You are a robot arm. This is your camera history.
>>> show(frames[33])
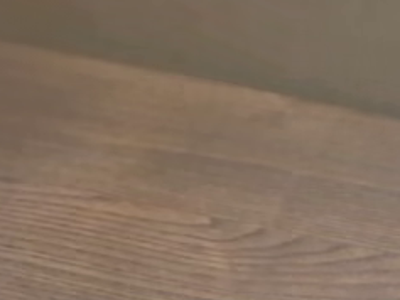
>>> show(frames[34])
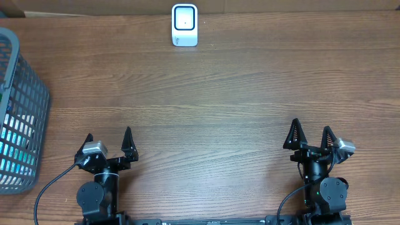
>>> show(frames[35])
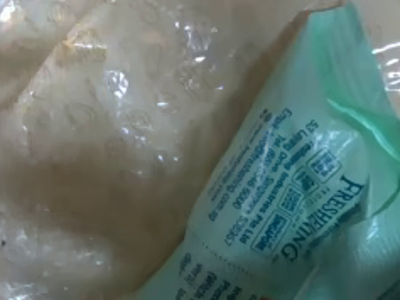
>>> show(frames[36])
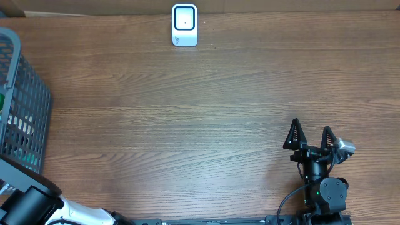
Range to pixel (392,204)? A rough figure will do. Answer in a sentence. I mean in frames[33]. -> The depth is 442 mm.
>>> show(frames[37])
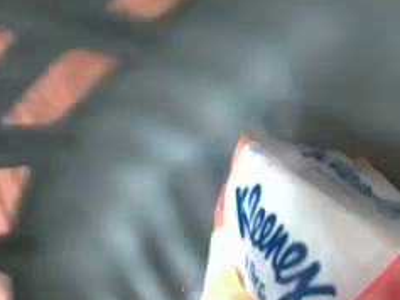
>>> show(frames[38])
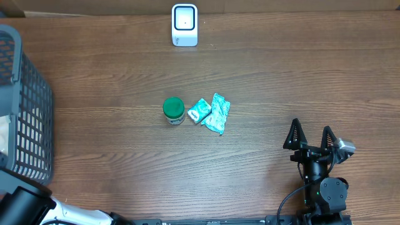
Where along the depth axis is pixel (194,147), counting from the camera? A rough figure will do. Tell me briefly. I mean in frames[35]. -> 116 mm from the camera.
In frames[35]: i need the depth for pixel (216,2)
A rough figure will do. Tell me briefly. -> 108 mm, roughly.
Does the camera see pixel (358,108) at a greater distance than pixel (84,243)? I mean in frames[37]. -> No.
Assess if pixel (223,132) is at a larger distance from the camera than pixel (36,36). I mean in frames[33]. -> No.
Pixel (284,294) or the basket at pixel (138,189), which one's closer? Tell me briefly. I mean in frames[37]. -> pixel (284,294)
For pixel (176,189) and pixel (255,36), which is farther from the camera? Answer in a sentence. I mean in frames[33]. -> Pixel (255,36) is further away.
